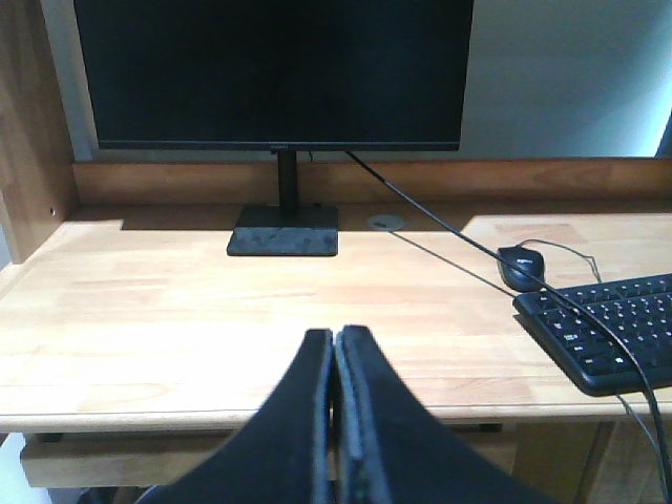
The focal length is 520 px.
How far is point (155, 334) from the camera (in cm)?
63.3
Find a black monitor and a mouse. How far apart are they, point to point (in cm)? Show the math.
Black monitor: at (274, 74), depth: about 74.0 cm
Mouse: at (522, 266), depth: about 73.4 cm
Difference across the image: about 44.4 cm
Depth difference = 74.0 - 73.4 = 0.6 cm
Distance = sqrt(difference across the image^2 + depth difference^2) = sqrt(44.4^2 + 0.6^2) = 44.4 cm
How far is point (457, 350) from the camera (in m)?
0.612
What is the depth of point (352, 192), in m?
0.986
